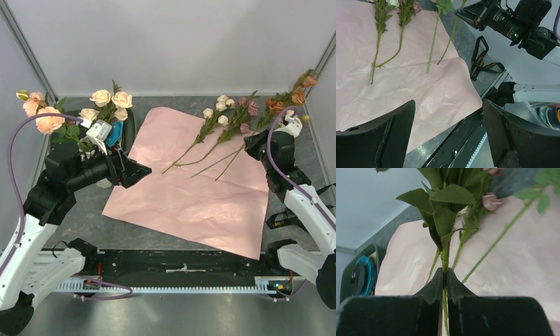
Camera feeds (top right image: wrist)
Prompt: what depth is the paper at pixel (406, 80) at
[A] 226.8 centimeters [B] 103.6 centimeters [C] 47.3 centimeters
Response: C

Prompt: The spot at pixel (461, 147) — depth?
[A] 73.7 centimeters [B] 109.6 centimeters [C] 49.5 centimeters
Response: C

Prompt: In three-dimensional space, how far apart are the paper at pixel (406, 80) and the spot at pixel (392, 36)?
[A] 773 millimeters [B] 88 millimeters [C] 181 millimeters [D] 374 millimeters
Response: C

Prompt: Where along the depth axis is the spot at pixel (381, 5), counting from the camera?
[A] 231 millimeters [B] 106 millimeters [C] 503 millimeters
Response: C

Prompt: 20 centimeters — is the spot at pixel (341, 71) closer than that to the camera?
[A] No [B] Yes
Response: A

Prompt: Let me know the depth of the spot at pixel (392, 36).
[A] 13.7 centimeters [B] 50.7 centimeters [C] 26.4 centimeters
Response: B

